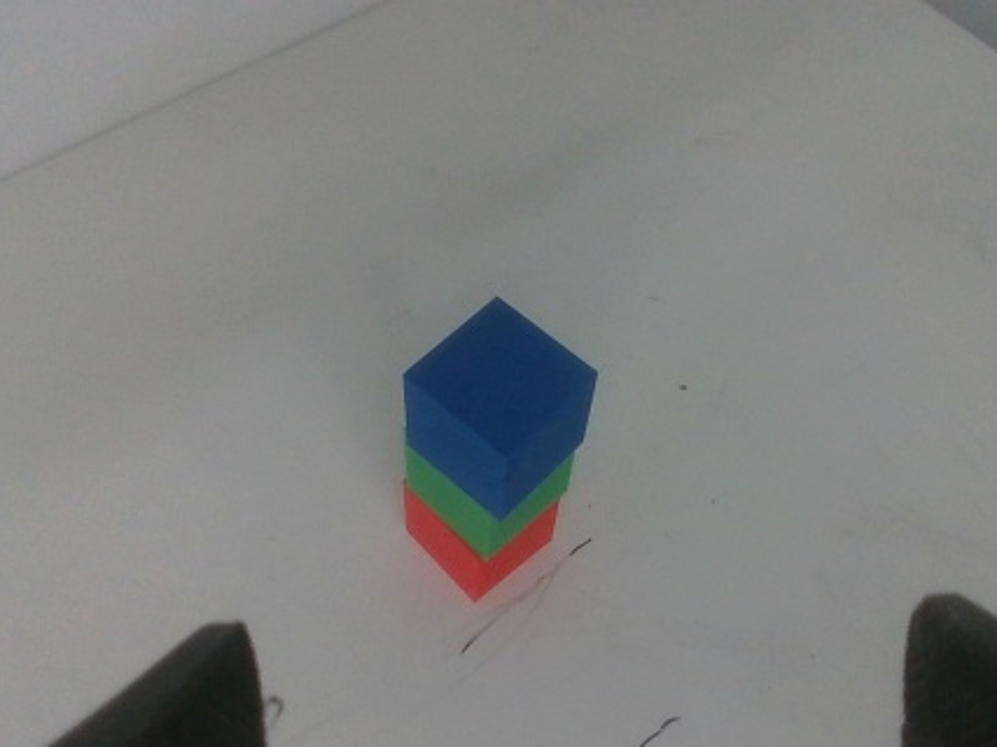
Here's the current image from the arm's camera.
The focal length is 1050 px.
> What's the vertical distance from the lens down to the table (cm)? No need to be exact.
around 46 cm
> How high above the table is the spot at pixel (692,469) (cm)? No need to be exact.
around 0 cm
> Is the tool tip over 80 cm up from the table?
no
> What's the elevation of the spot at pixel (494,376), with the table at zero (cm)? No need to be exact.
around 14 cm
